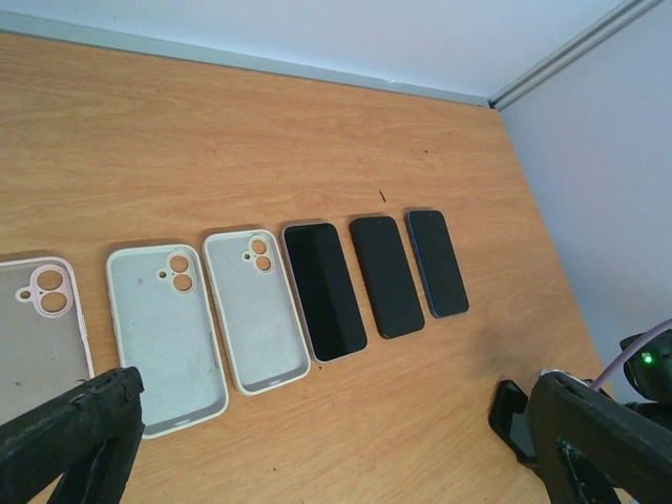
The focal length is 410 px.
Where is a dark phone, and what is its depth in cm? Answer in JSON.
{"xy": [427, 230], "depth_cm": 55.8}
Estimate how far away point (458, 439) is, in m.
0.48
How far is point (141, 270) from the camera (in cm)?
34.6
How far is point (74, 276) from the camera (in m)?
0.32
